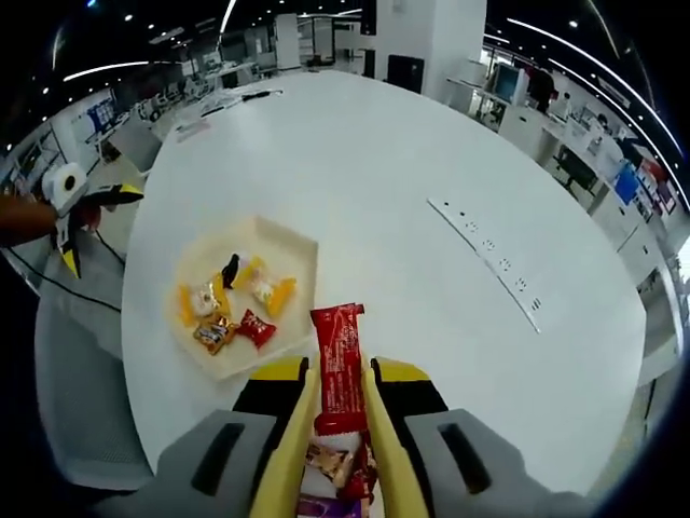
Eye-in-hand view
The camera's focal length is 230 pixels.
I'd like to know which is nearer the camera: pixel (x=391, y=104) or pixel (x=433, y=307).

Pixel (x=433, y=307)

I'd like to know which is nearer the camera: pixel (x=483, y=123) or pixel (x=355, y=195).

Pixel (x=355, y=195)

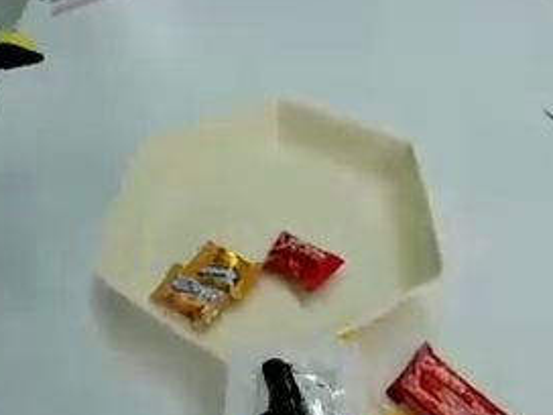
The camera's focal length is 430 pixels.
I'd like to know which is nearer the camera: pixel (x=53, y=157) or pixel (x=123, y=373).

Pixel (x=123, y=373)

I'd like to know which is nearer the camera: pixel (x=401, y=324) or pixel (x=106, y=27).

Pixel (x=401, y=324)

